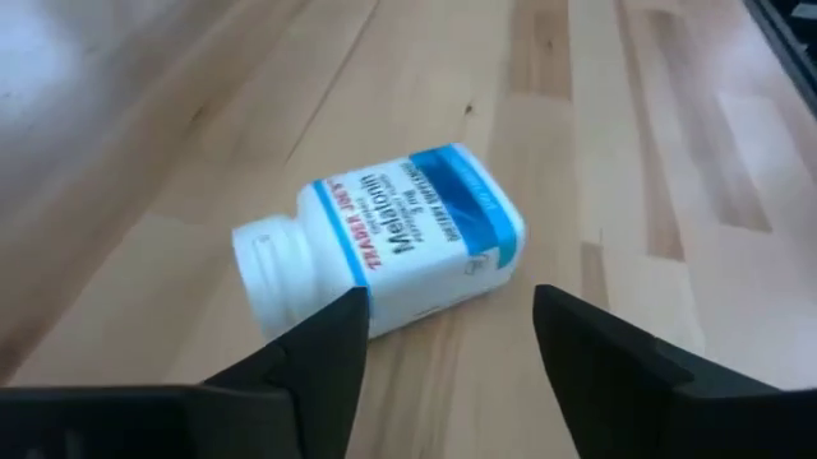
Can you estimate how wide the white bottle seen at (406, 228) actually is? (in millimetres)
approx. 52 mm
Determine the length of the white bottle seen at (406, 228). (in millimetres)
approx. 82 mm
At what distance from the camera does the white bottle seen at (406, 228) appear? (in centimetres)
approx. 12.3 cm
